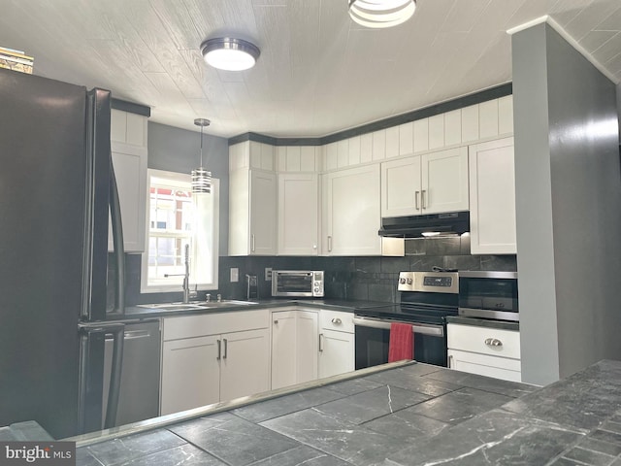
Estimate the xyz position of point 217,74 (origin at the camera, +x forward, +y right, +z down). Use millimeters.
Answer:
(2945, -583, -998)

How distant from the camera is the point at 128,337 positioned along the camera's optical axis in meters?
2.95

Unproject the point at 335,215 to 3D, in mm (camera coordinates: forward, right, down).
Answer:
(4297, 227, -165)

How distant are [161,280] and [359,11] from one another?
3022 mm

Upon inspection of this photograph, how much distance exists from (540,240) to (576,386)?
1.40 meters

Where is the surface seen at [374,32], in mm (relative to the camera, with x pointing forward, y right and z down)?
(2396, 325, -1026)

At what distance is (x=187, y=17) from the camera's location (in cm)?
227

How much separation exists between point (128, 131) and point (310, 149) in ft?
5.50

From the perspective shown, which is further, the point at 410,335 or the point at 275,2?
the point at 410,335

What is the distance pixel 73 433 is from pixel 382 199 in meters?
2.92

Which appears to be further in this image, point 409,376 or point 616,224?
point 616,224

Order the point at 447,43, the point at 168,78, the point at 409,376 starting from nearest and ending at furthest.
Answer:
the point at 409,376 → the point at 447,43 → the point at 168,78

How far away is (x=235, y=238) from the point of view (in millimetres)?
4363

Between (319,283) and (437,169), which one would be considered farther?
(319,283)

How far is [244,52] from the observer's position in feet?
8.23

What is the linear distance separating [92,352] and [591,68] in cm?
315

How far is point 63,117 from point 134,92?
198 cm

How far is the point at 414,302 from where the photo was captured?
3814 millimetres

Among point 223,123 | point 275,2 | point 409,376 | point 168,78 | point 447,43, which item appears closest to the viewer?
point 409,376

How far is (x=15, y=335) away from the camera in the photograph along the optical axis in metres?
1.33

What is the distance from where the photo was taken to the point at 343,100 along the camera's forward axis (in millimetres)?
3477

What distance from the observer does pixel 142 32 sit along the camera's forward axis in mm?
2420

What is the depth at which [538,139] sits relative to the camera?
2.33m
